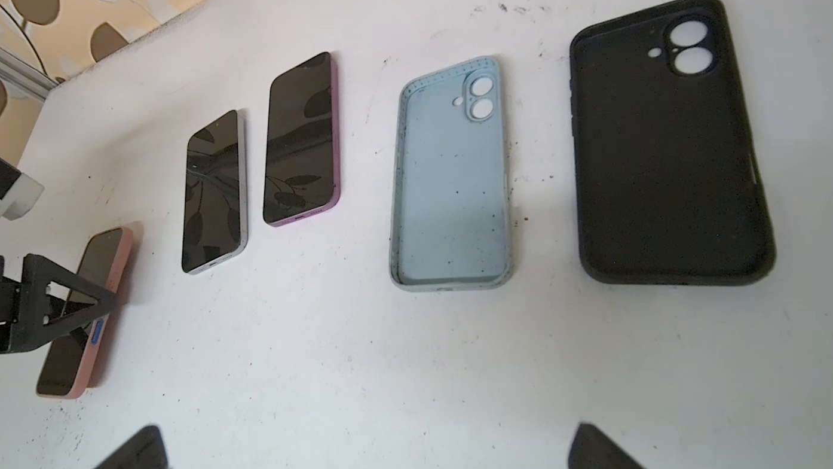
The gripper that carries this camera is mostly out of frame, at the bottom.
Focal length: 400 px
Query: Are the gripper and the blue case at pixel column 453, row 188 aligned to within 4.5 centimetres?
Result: No.
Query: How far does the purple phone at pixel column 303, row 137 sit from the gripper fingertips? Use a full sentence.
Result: The gap from the gripper tips to the purple phone at pixel column 303, row 137 is around 27.6 centimetres.
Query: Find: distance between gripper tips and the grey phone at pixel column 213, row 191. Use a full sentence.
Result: From the end effector fingertips to the grey phone at pixel column 213, row 191 it is 32.1 centimetres.
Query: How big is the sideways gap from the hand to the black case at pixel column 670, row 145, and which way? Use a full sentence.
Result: The side-to-side move that centers the gripper on the black case at pixel column 670, row 145 is 15.8 centimetres right.
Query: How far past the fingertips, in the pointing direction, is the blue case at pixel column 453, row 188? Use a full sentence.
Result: For the fingertips to be even with the blue case at pixel column 453, row 188, the arm must advance 18.0 centimetres.
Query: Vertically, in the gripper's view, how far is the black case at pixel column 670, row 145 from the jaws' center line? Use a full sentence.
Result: In the gripper frame, the vertical correction needed to align with the black case at pixel column 670, row 145 is 2.7 centimetres up.
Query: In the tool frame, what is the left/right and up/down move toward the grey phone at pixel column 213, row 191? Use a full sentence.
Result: It's 13.9 centimetres left and 5.8 centimetres down in the gripper's frame.
